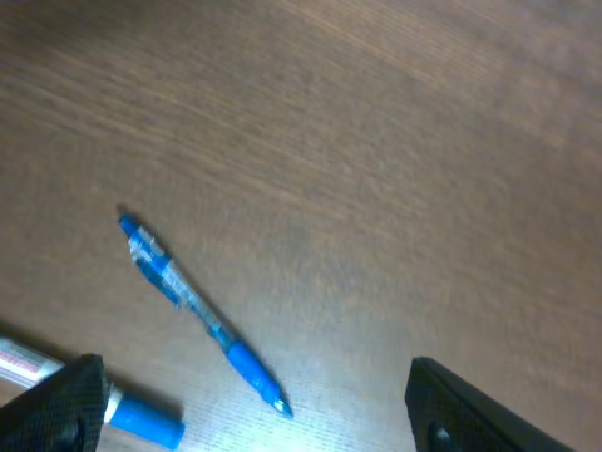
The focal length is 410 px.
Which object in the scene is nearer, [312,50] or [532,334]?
[312,50]

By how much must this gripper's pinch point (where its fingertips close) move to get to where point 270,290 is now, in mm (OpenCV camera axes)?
(-7, 2, 134)

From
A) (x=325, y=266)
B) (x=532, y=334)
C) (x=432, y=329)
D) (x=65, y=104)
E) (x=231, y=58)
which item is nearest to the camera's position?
(x=65, y=104)

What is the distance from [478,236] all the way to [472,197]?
2.4 cm

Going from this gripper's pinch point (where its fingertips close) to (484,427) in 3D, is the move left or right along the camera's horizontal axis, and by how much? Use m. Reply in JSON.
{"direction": "right", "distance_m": 0.039}

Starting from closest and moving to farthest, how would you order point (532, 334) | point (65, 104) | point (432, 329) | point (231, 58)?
point (65, 104) < point (231, 58) < point (432, 329) < point (532, 334)

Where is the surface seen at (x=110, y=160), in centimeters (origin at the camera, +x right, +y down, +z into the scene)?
(-9.8, -3.4, 20.1)

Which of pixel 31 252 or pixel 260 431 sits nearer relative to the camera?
pixel 31 252

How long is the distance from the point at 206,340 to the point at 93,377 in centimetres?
14.1

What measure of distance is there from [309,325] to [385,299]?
49 mm

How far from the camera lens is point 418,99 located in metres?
0.245

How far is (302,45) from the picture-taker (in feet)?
0.736

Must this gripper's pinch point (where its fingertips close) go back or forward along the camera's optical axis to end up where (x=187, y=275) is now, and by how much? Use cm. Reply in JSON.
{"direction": "forward", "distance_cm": 12.1}

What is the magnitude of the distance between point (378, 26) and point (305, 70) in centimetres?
5.0

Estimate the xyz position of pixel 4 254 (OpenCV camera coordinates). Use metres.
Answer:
(-0.149, 0.014, 0.189)

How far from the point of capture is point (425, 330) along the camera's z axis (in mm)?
257

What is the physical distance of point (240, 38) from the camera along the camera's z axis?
215mm

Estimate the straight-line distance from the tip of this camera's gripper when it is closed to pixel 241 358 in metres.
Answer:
0.133

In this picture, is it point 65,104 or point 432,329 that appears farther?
point 432,329

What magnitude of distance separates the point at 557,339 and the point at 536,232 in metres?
0.073

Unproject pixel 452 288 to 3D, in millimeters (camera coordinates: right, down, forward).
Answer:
(92, 38, 260)

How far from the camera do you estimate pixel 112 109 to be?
0.653ft

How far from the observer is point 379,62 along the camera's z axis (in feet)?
0.778

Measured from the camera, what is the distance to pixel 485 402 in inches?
2.91

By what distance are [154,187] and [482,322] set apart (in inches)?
8.45

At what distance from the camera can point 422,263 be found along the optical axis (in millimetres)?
253

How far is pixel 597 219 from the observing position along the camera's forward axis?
28.6cm
